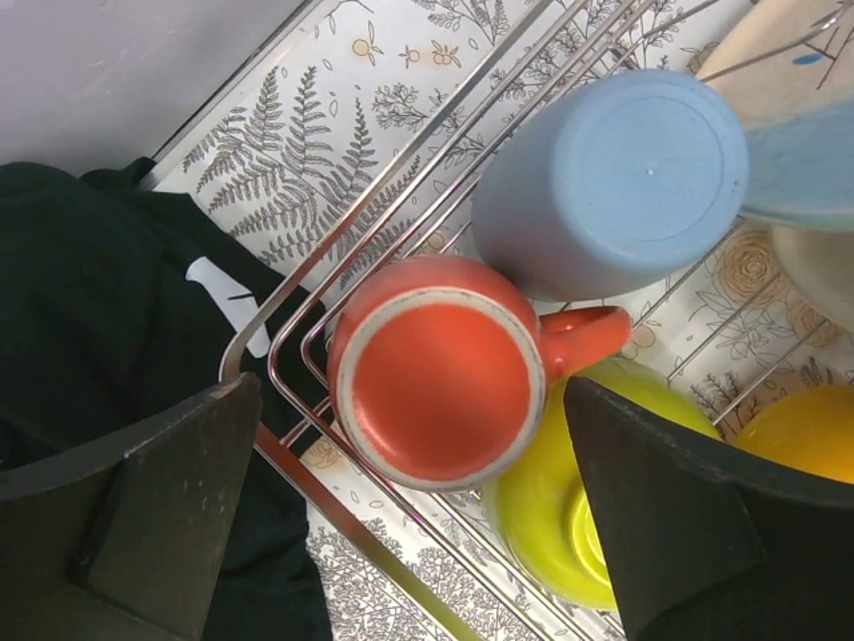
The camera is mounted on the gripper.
<question>To swap the orange mug and the light-blue cup, which way should someone at the camera slide the light-blue cup, left or right?</question>
<answer>Left.</answer>
<question>To tow the light-blue cup over to the orange mug, which way should the robot drag it, left or right?</question>
<answer>Left.</answer>
<question>Should a person facing the camera turn left to look at the black cloth @ column 111, row 339?</question>
<answer>No.</answer>
<question>For a loop over y counting down from height-1 in top-left-origin pixel coordinates, which is reached first, the light-blue cup or the orange mug?</question>
<answer>The orange mug.</answer>
